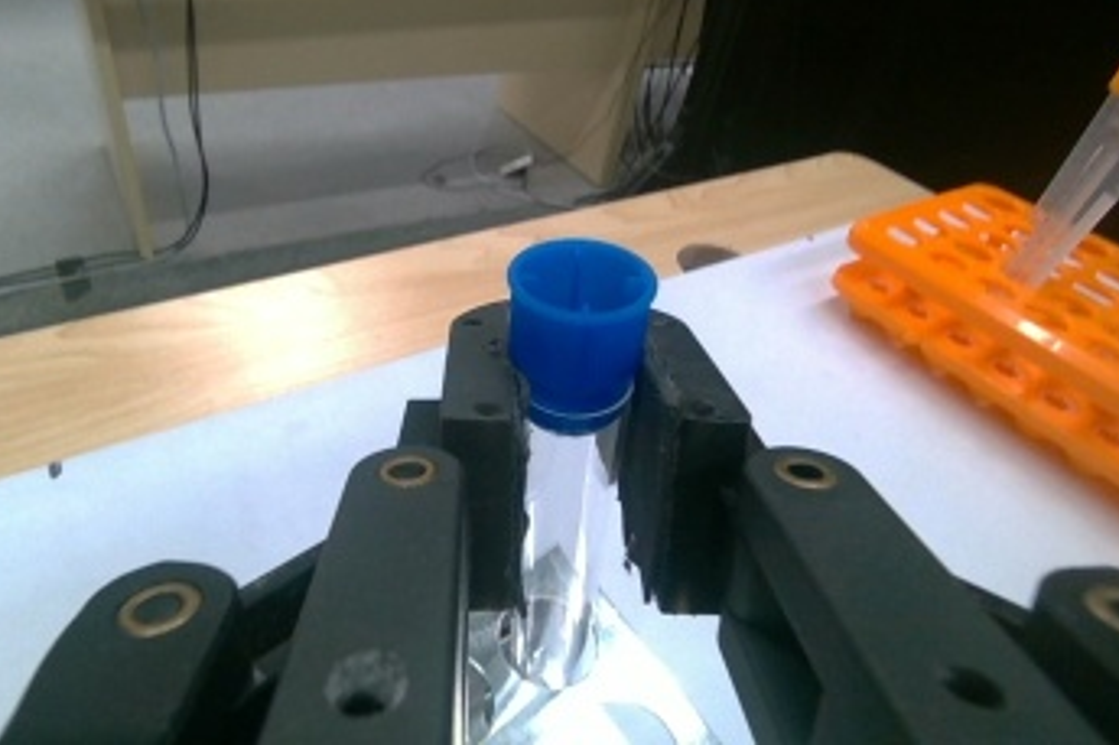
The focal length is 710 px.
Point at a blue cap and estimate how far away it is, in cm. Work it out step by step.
Position in the image: (583, 284)
Edges: (582, 242), (582, 431)
Apparent span = 431 - 242 = 189 px
Physical span: about 2.6 cm
Distance from the camera = focal length * physical span / apparent span = 710 * 2.6 / 189 = 9.8 cm
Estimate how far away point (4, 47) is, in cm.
226.9
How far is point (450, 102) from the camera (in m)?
2.227
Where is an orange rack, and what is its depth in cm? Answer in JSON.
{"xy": [1062, 349], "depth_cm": 27.6}
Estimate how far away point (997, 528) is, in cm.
26.3
